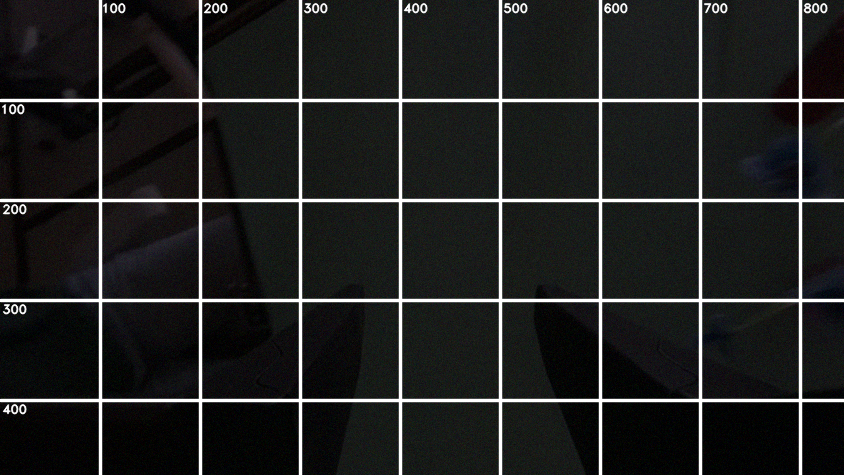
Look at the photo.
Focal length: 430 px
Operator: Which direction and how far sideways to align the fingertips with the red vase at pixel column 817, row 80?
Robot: 31.6 centimeters right
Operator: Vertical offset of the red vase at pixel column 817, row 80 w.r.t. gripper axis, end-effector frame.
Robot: 5.2 centimeters up
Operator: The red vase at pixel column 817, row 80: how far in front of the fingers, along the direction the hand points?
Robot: 27.6 centimeters
